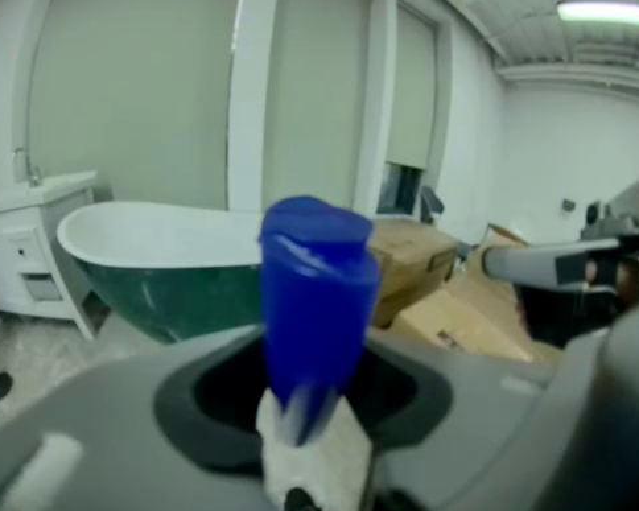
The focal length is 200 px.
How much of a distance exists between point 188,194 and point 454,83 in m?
2.484

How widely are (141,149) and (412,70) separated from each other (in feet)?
7.297

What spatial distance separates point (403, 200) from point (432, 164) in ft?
1.603

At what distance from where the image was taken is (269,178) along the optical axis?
4.023ft

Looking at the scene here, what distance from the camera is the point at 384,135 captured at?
1.237m

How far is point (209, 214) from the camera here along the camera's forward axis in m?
0.992

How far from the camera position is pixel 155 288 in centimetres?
48.0

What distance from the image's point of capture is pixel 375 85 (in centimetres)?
110.8

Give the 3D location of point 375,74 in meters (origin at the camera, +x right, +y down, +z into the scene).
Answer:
(0.442, -1.284, 1.078)

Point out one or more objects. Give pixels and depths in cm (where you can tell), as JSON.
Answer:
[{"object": "bottle", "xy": [316, 300]}, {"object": "tub", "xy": [173, 266], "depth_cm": 47.4}]

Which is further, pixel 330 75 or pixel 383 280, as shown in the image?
pixel 330 75

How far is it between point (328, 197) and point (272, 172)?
472 mm

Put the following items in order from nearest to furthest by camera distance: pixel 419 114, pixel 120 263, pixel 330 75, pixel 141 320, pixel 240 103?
pixel 120 263
pixel 141 320
pixel 240 103
pixel 330 75
pixel 419 114

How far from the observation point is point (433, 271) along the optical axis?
42.62 inches

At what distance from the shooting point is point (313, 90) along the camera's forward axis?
105.8cm

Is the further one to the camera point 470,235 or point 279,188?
point 470,235

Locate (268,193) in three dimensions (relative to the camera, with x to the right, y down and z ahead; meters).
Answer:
(-0.342, -0.417, 1.267)

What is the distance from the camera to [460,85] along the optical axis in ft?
4.362
